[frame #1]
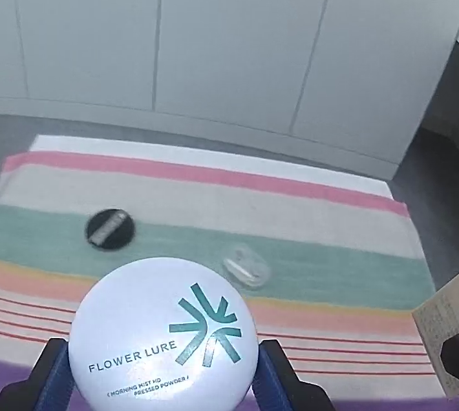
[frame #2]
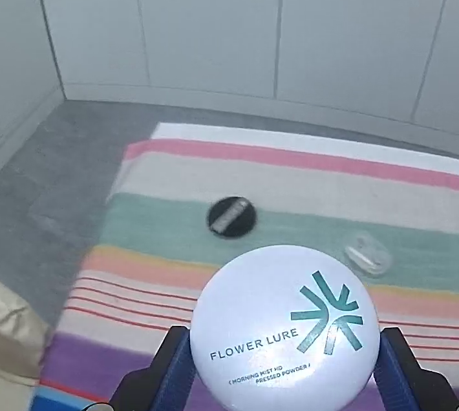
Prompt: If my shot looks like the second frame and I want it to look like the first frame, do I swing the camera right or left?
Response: right

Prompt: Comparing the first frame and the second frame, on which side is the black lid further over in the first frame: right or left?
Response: left

